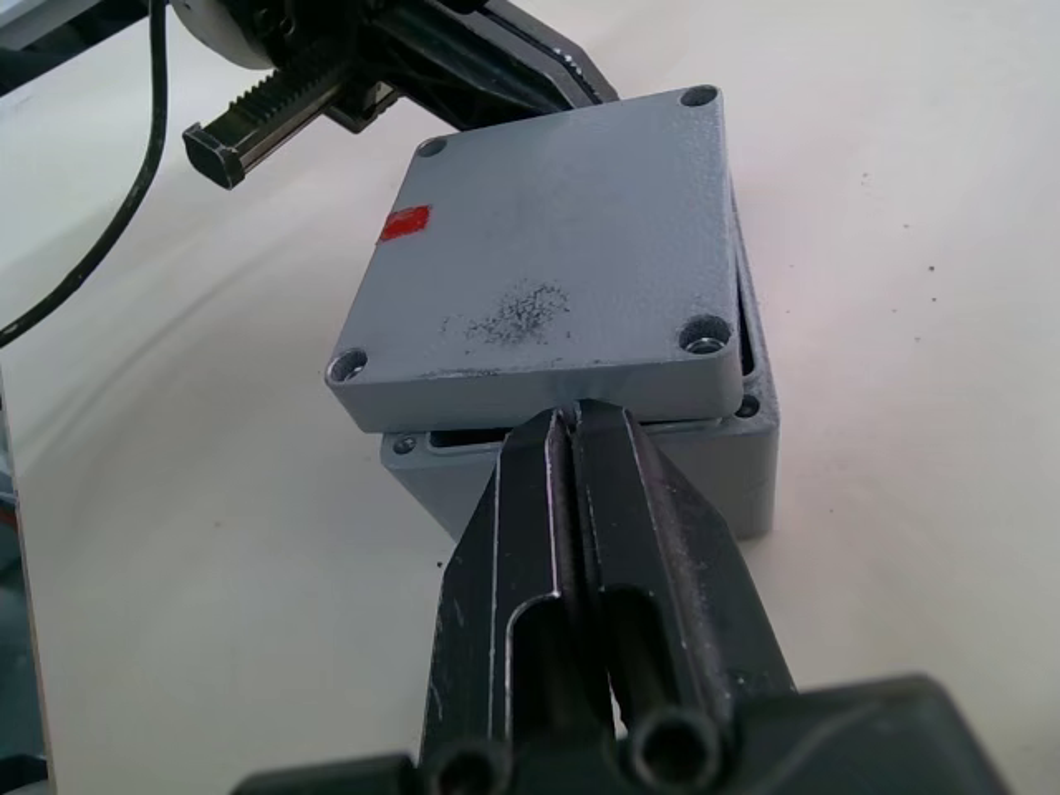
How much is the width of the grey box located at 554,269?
About 6.6 cm across.

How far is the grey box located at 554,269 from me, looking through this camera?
Roughly 11.1 cm from the viewpoint.

